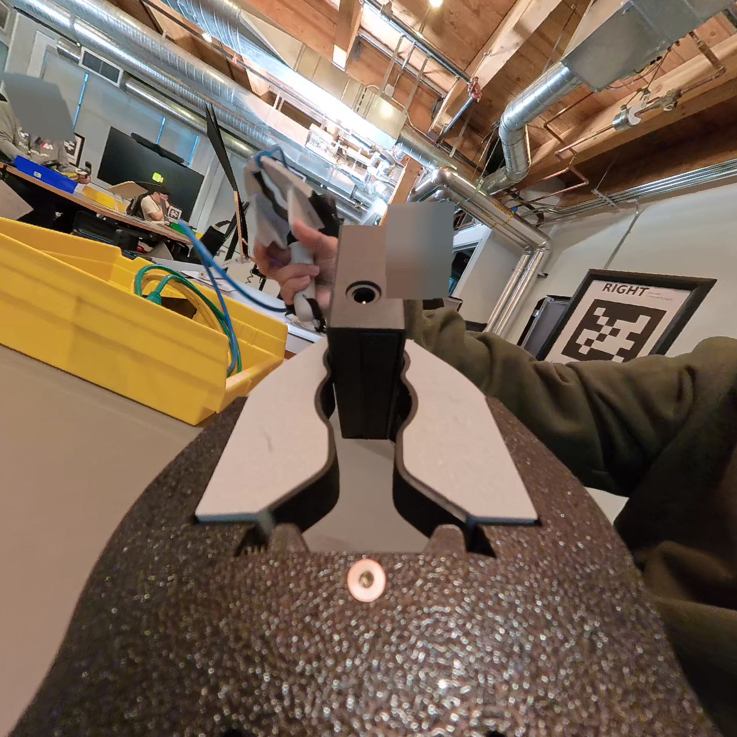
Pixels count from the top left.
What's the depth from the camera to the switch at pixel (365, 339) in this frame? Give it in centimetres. 9.6 cm
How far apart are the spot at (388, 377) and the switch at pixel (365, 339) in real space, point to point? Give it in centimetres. 2.1 cm
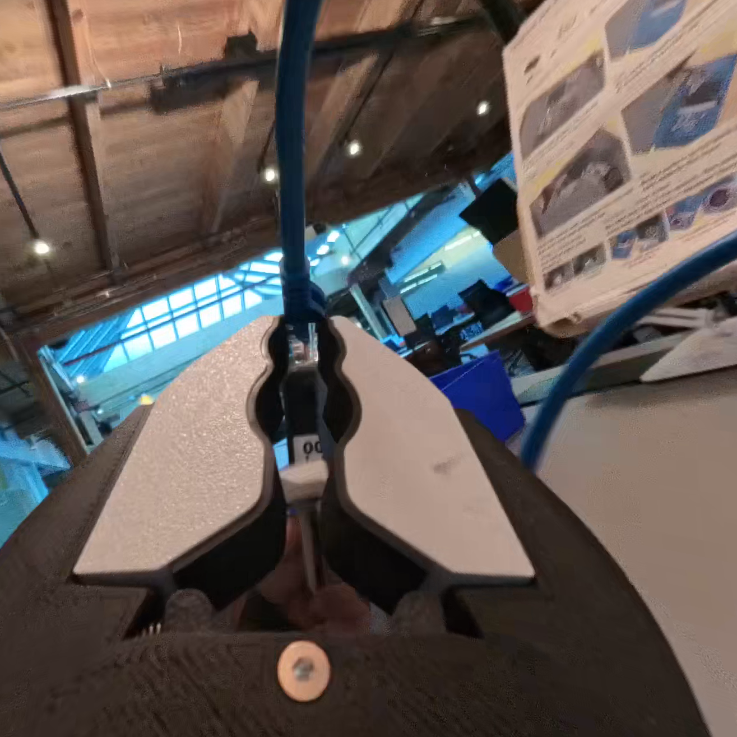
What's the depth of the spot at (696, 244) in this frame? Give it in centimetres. 44.2 cm
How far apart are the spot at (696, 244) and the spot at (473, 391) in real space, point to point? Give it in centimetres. 25.6 cm
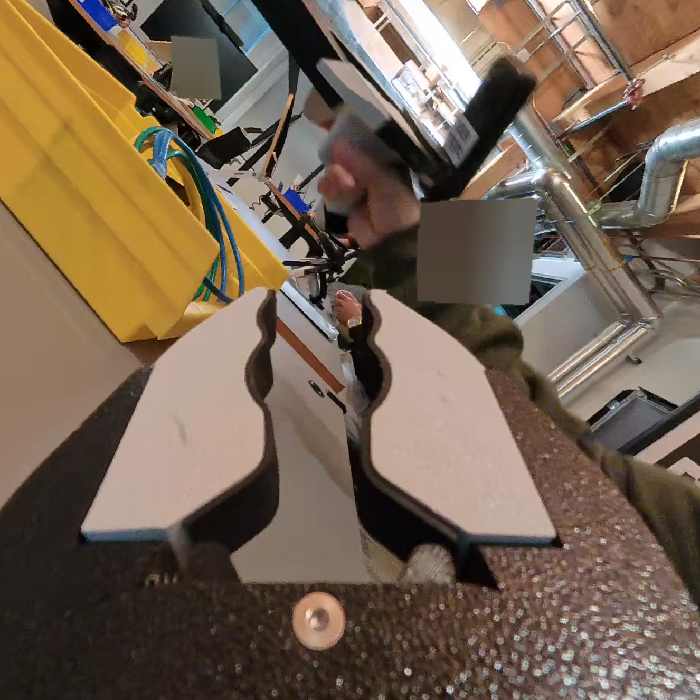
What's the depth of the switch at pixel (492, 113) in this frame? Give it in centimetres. 33.0 cm
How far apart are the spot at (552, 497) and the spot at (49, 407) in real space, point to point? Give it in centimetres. 22.3 cm
